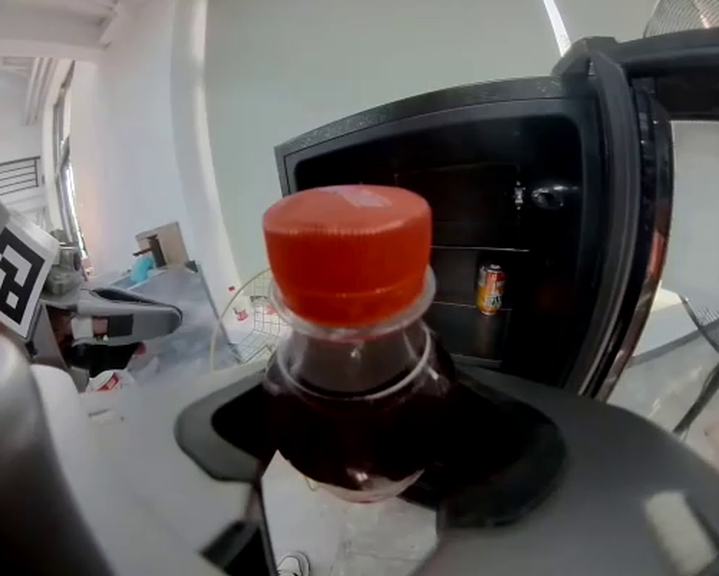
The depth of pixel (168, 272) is 76.8 cm.
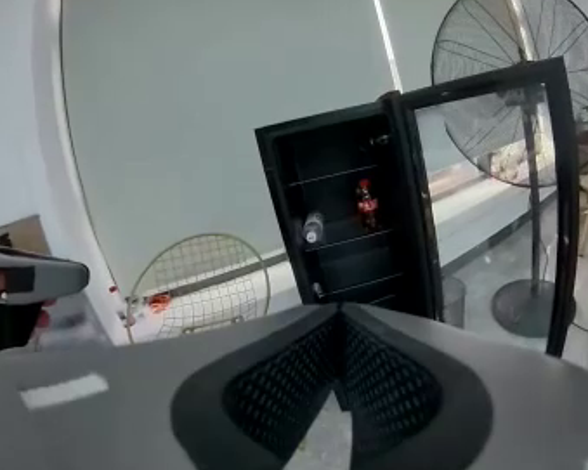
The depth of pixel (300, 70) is 104.9 cm.
